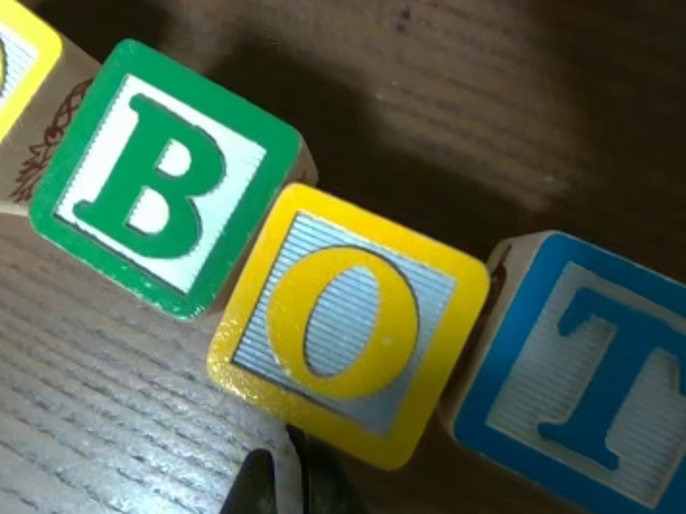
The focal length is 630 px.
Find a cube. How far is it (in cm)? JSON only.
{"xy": [176, 161], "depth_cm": 8.6}
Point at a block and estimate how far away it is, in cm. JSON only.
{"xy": [356, 298], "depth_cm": 8.2}
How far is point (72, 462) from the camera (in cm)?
11.9
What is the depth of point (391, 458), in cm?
8.1
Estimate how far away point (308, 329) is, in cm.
8.3
